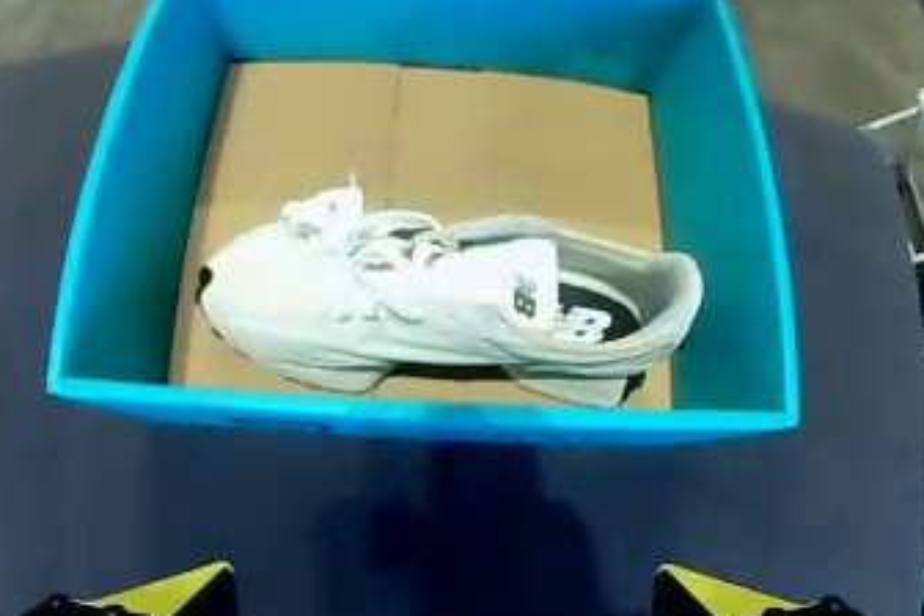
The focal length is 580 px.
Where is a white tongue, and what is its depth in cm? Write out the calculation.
Position in the image: (510, 279)
Edge pixels: (433, 284), (556, 284)
Span in pixels = 556 - 433 = 123 px
Real span: about 6.3 cm
Depth = focal length * real span / span in pixels = 580 * 6.3 / 123 = 29.7 cm
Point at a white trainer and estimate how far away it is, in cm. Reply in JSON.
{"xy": [339, 295], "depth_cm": 29.9}
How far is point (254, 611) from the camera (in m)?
0.346
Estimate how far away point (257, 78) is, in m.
0.407
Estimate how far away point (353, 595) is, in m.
0.355
